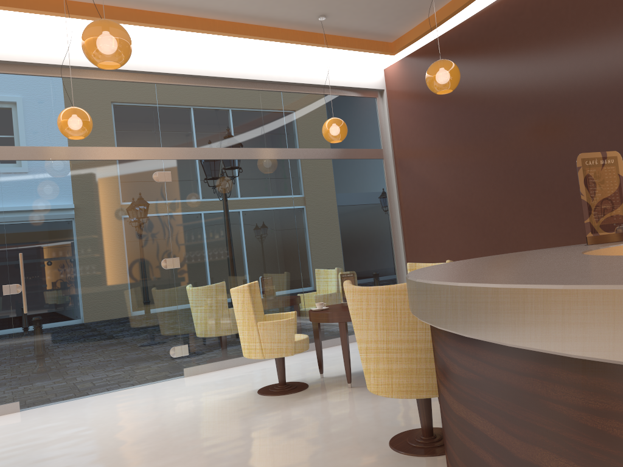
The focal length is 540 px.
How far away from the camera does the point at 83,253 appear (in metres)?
5.70

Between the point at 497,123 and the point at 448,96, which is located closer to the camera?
the point at 497,123

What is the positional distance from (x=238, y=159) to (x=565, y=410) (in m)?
6.11

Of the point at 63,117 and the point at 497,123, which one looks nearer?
the point at 63,117

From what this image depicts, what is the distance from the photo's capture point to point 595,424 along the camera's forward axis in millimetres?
774

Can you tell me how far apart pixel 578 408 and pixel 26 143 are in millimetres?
5910

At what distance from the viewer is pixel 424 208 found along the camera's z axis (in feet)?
24.0

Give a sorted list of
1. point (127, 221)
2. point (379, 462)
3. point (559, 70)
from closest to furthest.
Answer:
point (379, 462) < point (559, 70) < point (127, 221)

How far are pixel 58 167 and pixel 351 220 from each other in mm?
3700

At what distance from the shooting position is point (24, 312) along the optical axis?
17.5ft

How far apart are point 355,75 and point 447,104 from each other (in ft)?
4.84

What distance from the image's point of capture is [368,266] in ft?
24.6

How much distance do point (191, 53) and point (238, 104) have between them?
0.80 m

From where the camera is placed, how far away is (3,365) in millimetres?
5258

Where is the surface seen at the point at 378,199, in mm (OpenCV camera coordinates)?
(958, -481, 7688)

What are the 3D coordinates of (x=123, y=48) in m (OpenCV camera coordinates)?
(-1.15, -1.12, 3.28)

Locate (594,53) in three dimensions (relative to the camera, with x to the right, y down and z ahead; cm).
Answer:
(258, -164, 491)

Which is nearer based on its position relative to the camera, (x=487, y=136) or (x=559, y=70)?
(x=559, y=70)

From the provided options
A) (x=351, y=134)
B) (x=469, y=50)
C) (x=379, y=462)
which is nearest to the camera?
(x=379, y=462)

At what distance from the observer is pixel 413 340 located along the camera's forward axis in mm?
2936

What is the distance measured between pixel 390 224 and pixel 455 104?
1.93 metres

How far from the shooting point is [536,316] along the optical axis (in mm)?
796

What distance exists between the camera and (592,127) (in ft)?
16.4
